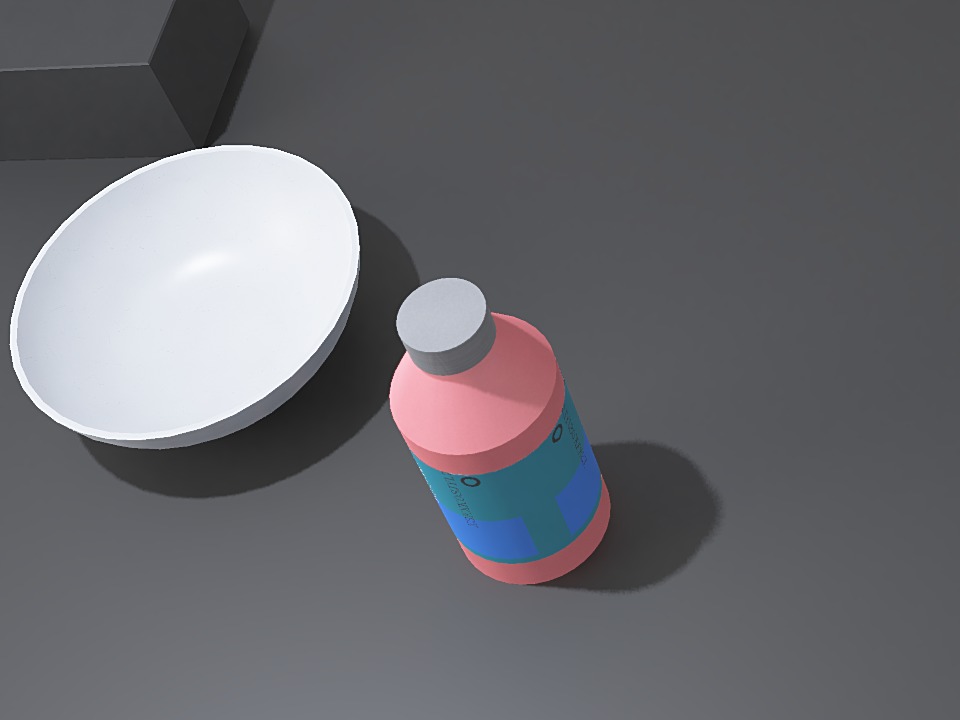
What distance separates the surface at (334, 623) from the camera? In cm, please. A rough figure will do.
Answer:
about 70cm
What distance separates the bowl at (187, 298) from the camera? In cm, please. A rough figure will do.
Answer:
about 81cm
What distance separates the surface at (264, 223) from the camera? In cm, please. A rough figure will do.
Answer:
about 81cm
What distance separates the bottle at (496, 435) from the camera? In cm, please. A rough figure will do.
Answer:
about 62cm
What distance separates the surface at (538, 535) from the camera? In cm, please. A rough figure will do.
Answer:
about 66cm
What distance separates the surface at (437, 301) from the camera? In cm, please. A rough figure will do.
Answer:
about 61cm
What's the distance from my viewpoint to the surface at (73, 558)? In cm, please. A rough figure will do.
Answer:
about 75cm
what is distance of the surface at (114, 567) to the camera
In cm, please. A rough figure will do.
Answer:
about 74cm
